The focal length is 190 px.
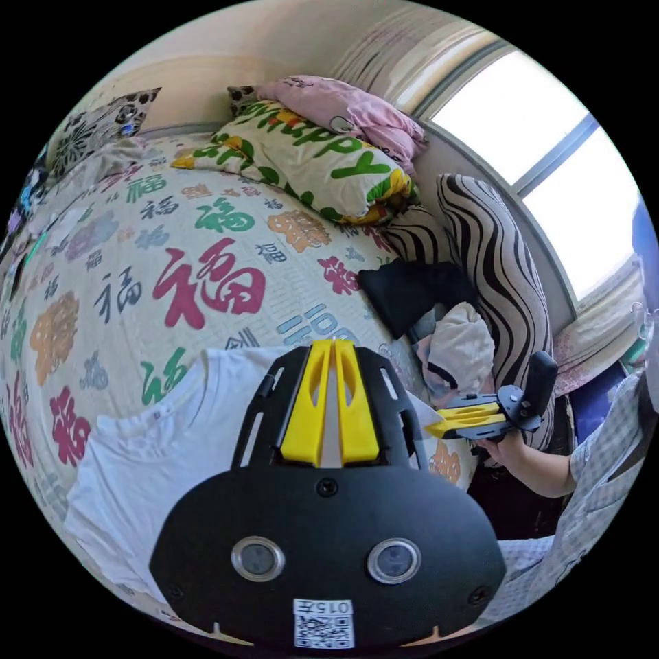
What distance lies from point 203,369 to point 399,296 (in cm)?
41.7

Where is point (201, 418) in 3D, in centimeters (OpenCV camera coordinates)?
(-16.2, 10.2, 19.4)

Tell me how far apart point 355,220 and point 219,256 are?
1.306 ft

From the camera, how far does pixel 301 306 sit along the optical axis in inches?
13.25

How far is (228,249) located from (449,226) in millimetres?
623

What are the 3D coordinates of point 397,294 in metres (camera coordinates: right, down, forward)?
(0.157, -0.102, 0.436)

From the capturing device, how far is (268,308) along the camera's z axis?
304 mm

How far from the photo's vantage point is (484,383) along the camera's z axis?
1.185 feet

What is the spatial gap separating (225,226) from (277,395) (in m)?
0.41

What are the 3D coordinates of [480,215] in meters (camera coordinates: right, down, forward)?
(0.409, -0.333, 0.366)

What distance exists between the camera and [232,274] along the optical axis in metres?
0.30

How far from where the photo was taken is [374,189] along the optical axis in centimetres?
42.2

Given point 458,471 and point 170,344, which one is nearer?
point 170,344

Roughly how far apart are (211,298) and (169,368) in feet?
0.41

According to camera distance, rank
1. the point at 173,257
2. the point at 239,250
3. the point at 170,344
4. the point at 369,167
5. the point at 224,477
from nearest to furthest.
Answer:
the point at 224,477
the point at 170,344
the point at 173,257
the point at 239,250
the point at 369,167

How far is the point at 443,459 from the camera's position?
0.34m

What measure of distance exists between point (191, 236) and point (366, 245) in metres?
0.47

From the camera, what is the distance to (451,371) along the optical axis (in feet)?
1.16

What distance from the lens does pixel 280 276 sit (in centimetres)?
34.1

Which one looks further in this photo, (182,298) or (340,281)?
(340,281)

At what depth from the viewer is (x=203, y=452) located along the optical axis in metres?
0.18

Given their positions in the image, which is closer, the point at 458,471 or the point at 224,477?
the point at 224,477

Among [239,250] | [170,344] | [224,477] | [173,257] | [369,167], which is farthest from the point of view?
[369,167]
